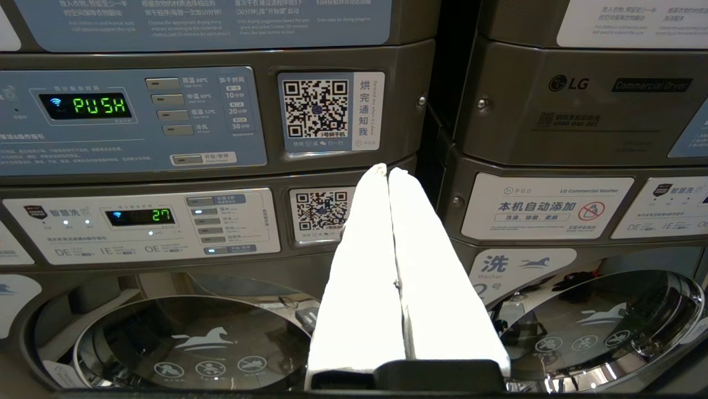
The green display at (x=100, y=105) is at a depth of 326 mm.
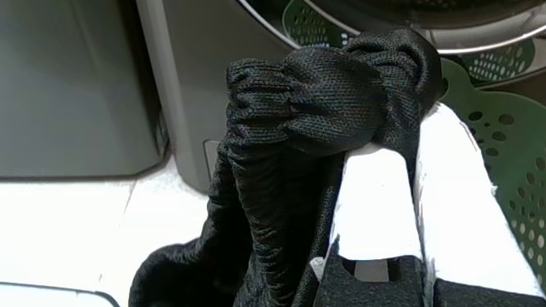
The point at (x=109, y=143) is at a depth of 859 mm.
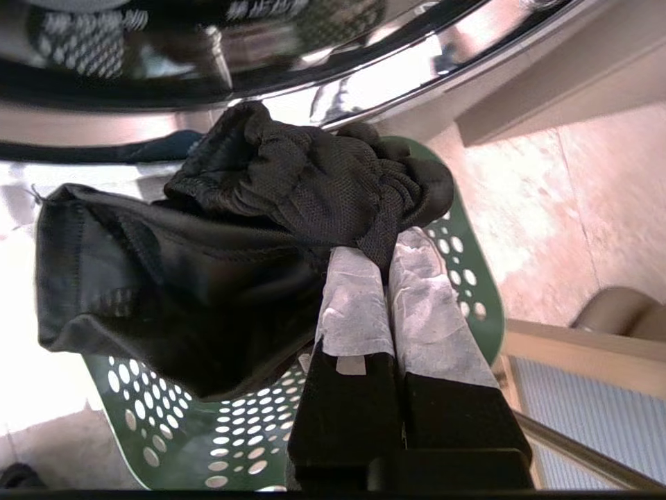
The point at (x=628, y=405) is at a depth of 477 mm.
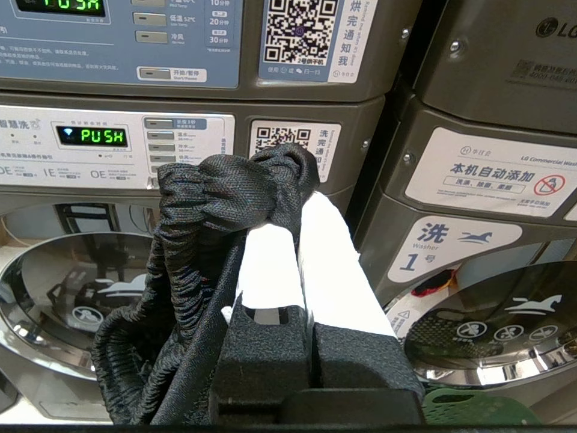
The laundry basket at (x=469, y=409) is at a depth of 996 mm.
